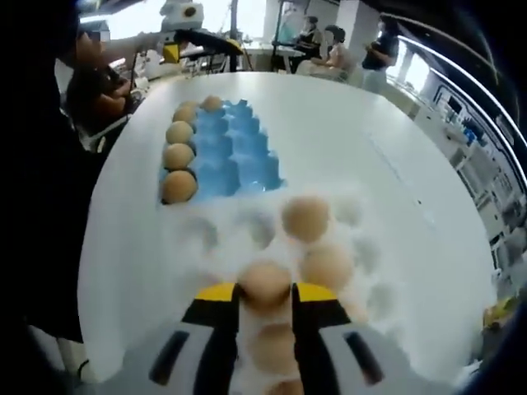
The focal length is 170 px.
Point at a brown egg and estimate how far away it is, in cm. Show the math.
Position in the image: (305, 214)
Endpoints: (282, 219), (328, 219)
Size in pixels = 328 - 282 = 46 px
Real size ≈ 4.1 cm
Depth = focal length * real size / size in pixels = 170 * 4.1 / 46 = 15.2 cm
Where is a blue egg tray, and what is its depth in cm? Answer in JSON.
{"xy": [233, 164], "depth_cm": 18.6}
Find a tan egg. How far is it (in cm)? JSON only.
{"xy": [326, 267], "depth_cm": 12.3}
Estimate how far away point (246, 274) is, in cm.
11.4
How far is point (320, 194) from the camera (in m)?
0.180
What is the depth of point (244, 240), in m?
0.142
